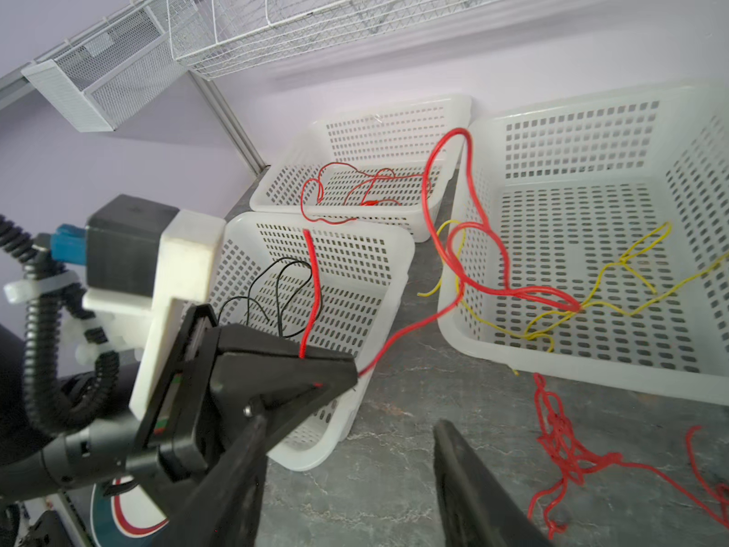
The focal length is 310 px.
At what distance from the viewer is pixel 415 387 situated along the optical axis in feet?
1.219

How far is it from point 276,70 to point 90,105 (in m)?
0.337

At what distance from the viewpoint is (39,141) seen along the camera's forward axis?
0.499 metres

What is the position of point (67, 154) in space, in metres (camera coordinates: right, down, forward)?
(-0.548, -0.205, 0.532)

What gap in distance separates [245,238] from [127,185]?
12.95 inches

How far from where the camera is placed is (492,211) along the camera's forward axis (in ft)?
1.521

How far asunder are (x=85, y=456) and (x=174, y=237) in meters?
0.126

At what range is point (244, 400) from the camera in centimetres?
16.0

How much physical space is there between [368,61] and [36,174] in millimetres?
609

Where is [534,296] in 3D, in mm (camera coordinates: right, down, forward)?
(197, 24, 369)

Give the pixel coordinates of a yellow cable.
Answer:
[621,262]

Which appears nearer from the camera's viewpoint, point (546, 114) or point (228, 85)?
point (546, 114)

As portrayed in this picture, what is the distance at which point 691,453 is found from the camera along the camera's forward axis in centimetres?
27.3

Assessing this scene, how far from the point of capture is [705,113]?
34.9cm

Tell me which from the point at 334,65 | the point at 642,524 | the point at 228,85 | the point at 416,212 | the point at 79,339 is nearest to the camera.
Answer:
the point at 79,339

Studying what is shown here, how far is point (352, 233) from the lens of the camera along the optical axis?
42.1cm

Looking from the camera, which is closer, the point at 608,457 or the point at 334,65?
the point at 608,457

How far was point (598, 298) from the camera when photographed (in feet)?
1.172
